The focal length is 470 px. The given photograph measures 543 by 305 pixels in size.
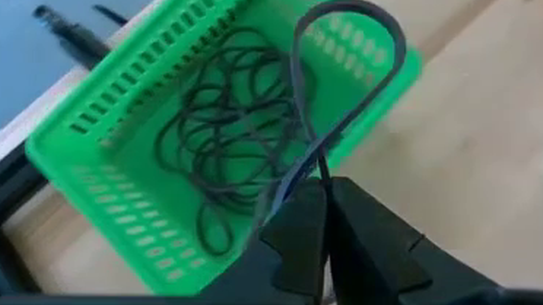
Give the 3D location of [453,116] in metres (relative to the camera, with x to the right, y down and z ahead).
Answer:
(0.098, -0.020, 0.251)

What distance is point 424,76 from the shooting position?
256 millimetres

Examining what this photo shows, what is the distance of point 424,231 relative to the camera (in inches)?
9.64

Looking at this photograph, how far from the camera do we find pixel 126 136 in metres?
0.265

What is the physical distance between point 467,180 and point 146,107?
177 mm

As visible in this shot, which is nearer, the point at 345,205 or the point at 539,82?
the point at 345,205

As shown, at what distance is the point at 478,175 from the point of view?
0.245m

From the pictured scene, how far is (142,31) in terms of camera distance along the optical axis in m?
0.223

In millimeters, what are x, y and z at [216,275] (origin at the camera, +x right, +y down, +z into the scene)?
(-27, 60, 240)

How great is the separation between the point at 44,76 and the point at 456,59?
3.943ft

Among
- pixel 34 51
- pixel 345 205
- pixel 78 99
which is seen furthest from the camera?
pixel 34 51

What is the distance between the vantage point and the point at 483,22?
0.842ft

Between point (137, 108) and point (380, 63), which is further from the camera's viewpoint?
point (137, 108)

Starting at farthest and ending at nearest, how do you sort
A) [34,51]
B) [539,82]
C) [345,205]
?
1. [34,51]
2. [539,82]
3. [345,205]

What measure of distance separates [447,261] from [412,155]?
0.626 ft

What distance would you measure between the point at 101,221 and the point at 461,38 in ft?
0.683

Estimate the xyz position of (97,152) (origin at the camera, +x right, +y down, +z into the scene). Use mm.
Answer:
(-92, 0, 254)

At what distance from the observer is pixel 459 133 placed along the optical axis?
0.250 metres

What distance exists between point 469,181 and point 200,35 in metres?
0.163

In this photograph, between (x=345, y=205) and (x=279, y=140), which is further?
(x=279, y=140)

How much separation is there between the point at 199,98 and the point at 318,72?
0.069 meters

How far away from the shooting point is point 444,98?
0.831ft

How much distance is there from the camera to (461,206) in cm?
24.4
